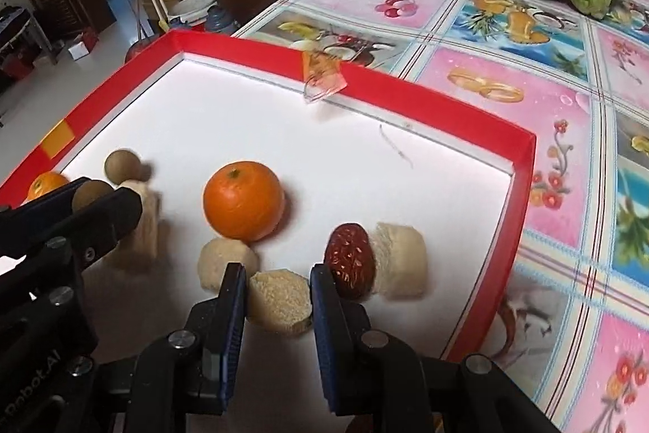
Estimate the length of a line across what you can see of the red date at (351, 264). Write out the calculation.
True span ~ 2.9 cm
Edge pixels: (338, 226), (363, 299)
Apparent span = sqrt((363 - 338)**2 + (299 - 226)**2) = 77 px
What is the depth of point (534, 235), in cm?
12.2
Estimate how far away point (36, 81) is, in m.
2.62
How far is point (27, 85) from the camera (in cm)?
263.2
